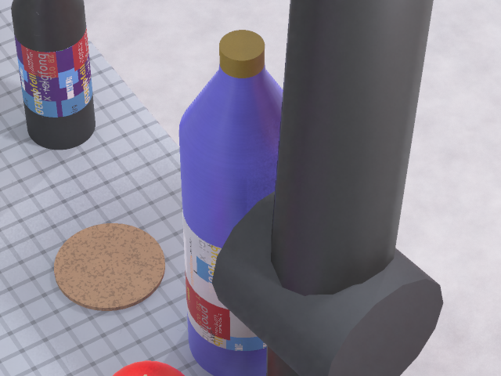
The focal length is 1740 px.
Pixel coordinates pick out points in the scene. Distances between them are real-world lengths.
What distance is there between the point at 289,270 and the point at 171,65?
1545 mm

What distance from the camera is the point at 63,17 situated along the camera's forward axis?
55.52 inches

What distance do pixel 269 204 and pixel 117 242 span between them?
32.9cm

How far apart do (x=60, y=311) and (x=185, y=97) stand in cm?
119.8

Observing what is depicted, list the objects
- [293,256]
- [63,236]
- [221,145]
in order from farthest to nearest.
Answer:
[63,236], [221,145], [293,256]

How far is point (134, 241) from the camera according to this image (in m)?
1.44

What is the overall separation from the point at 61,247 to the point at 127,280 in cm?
6.7

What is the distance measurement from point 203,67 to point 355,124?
1.63 metres

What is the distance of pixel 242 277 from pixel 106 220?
13.86 inches

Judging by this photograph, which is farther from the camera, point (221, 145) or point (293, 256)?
point (221, 145)

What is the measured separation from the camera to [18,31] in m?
1.43

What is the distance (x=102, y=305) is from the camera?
1390mm

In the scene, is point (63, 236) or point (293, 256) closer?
point (293, 256)

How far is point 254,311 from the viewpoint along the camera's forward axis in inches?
44.35

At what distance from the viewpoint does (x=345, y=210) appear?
3.397ft

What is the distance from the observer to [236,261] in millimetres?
1129

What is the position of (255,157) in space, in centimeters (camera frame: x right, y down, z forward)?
(0.3, -2.0, 116.9)

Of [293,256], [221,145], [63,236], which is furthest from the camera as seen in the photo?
[63,236]

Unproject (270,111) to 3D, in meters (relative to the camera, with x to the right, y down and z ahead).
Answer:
(0.013, -0.051, 1.165)

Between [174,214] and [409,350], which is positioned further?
[174,214]

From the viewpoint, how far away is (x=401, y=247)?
2.37 meters

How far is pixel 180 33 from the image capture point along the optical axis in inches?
104.75

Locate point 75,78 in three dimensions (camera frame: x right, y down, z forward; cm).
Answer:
(-14.6, -9.1, 146.0)
